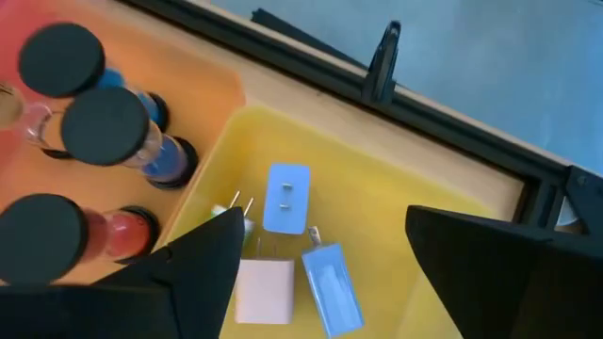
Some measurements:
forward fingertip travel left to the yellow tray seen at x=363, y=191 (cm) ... 14.2
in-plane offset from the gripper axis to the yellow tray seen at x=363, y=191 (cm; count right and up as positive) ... +4.3, -5.4
